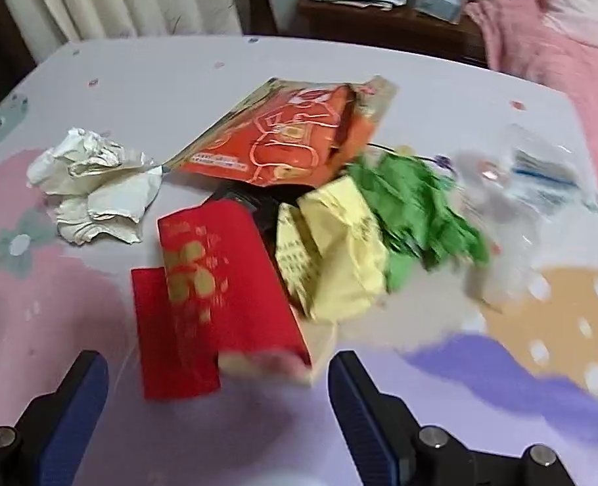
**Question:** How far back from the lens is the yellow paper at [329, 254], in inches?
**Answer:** 8.0 in

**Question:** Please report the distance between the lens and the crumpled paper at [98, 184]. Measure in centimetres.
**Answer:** 25.6 cm

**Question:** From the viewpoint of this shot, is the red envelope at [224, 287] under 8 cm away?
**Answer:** no

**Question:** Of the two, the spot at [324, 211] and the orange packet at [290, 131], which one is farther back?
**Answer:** the orange packet at [290, 131]

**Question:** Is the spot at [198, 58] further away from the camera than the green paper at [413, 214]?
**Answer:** yes

